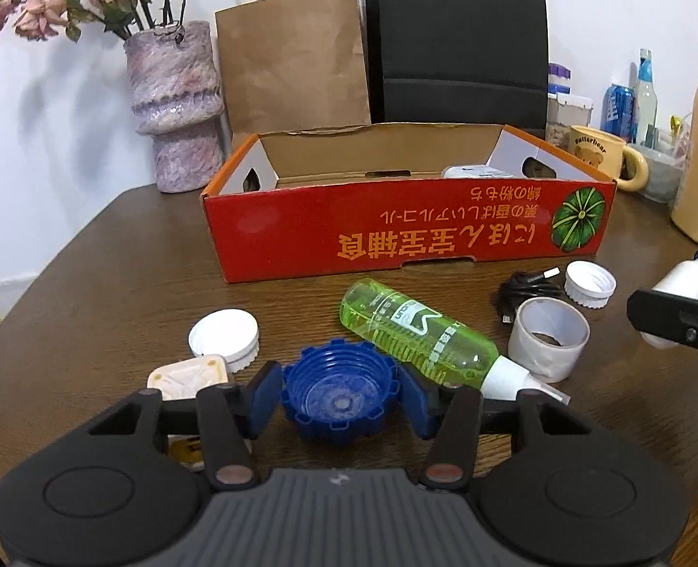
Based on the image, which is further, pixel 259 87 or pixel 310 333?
pixel 259 87

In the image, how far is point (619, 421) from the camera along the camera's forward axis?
14.1cm

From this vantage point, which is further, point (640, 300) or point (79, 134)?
point (79, 134)

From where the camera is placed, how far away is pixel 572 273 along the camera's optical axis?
22.5 cm

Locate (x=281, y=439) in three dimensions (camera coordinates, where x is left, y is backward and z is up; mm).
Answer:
(31, -154, -73)

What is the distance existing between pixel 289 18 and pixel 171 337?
44.3 cm

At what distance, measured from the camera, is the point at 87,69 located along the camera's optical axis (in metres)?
0.415

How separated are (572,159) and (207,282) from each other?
0.359m

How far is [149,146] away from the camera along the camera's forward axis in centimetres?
52.0

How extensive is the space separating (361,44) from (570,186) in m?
0.360

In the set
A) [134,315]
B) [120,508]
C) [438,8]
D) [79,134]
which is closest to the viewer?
[120,508]

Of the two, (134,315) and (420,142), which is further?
(420,142)

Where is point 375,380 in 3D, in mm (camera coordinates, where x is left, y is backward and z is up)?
(-12, -155, -43)

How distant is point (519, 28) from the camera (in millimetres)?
369

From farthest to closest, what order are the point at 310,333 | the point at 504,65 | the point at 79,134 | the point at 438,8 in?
the point at 79,134, the point at 504,65, the point at 438,8, the point at 310,333

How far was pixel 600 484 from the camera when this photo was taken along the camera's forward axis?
0.153ft

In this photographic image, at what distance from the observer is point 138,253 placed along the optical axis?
0.322 meters

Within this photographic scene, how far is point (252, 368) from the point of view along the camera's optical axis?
19.3 cm

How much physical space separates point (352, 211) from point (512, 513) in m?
0.210

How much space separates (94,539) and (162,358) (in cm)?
18.7

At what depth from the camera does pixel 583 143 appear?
41.7cm

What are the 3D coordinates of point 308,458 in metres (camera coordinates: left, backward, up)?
(0.018, -0.146, -0.078)

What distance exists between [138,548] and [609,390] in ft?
0.719
